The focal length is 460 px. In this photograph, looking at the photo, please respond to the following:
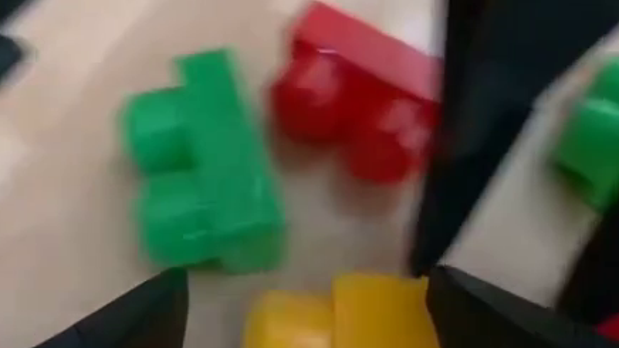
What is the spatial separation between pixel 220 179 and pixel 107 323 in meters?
0.053

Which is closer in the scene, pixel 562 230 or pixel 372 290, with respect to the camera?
pixel 372 290

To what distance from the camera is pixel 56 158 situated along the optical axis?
0.487 ft

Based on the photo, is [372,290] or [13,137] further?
[13,137]

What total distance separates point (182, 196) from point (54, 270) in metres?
0.048

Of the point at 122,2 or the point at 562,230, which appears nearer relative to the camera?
the point at 562,230

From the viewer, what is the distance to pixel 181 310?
96 millimetres

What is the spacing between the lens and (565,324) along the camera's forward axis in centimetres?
8.0

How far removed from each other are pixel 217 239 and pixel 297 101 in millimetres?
57

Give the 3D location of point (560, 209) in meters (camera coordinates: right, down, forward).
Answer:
(0.090, 0.013, 0.175)

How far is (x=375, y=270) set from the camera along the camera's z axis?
14.7cm

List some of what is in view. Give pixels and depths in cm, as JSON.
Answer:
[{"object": "yellow block", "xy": [337, 340], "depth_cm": 10.2}]

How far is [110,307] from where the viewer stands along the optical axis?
0.078 meters

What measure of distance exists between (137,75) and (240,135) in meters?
0.074

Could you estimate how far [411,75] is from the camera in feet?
0.498

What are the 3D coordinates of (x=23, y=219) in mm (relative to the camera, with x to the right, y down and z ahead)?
(-89, 14, 134)

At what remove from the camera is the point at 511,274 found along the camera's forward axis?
15.5cm

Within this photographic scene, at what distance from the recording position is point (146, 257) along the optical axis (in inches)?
5.31
